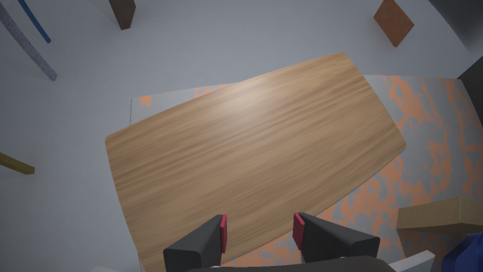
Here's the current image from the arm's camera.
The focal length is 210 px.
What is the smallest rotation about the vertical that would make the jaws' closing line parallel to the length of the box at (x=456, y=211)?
16°.

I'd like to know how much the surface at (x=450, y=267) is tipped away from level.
88°.

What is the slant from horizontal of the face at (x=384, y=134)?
0°.

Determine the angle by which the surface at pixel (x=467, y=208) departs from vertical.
90°.

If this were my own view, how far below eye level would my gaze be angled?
68°.

